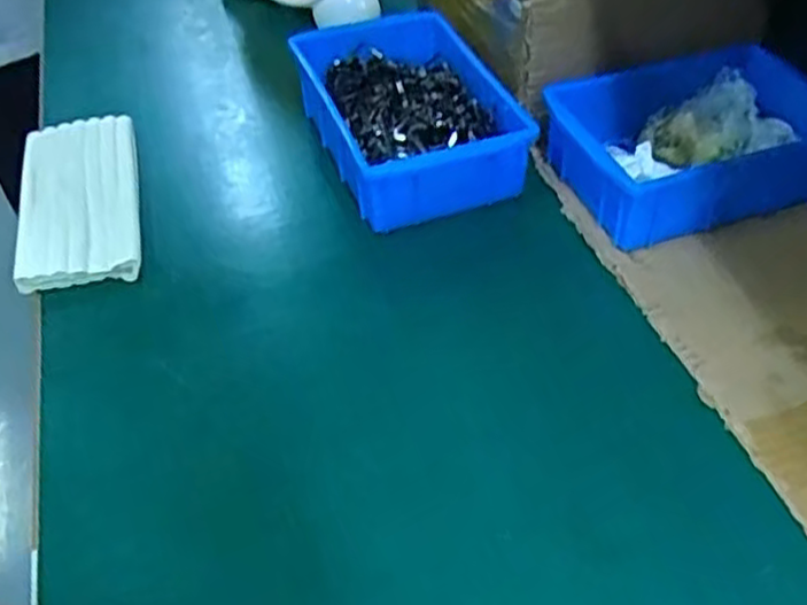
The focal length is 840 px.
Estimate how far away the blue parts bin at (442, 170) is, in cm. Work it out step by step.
Edges: (320, 141), (507, 90)
True span ≈ 15.2 cm
Apparent span = √((507 - 320)² + (141 - 90)²) = 194 px
Depth = focal length × true span / apparent span = 840 × 15.2 / 194 = 65.8 cm
